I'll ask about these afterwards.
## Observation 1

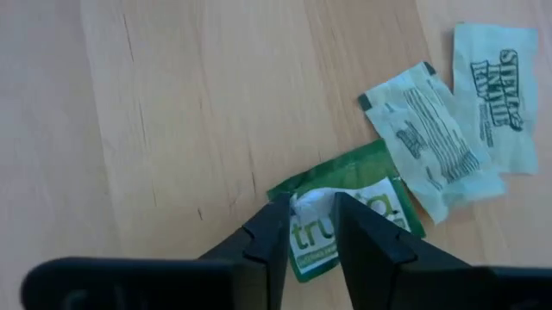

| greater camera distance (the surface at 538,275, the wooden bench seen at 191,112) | The wooden bench seen at 191,112. |
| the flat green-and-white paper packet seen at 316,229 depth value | 0.107 m. |
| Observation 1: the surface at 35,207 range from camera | 0.107 m. |
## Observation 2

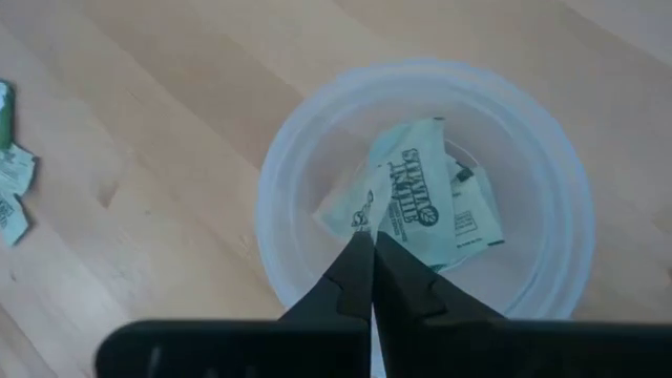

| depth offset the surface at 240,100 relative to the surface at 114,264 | -0.042 m. |
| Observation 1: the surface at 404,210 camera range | 0.105 m. |
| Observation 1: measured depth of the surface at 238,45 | 0.113 m. |
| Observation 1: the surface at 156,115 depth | 0.111 m. |
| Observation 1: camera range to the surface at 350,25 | 0.114 m. |
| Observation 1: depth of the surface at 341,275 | 0.106 m. |
